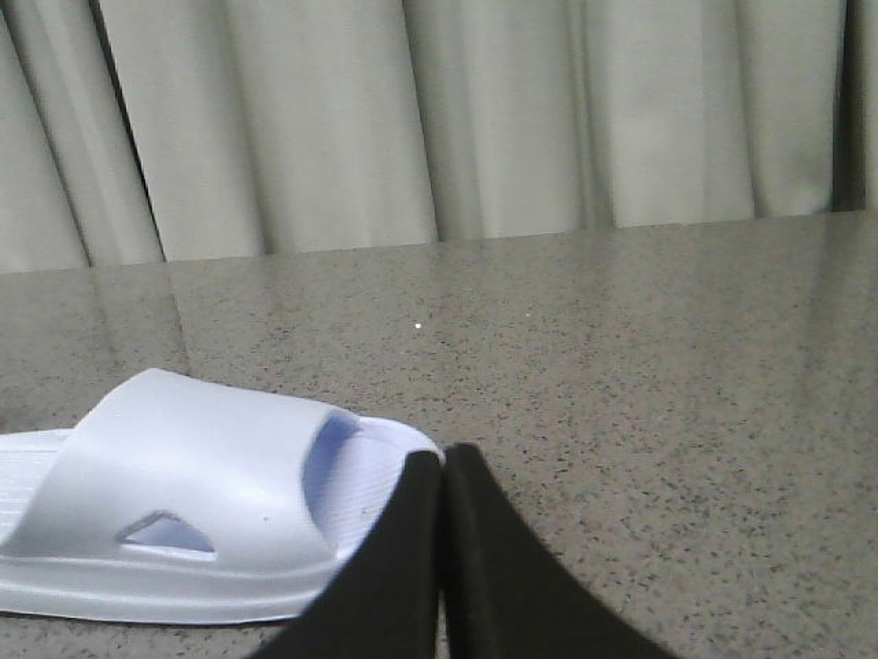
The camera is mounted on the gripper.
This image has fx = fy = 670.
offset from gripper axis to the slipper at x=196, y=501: 3.1 inches to the left, 2.4 inches down.
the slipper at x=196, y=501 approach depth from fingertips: 3.3 inches.
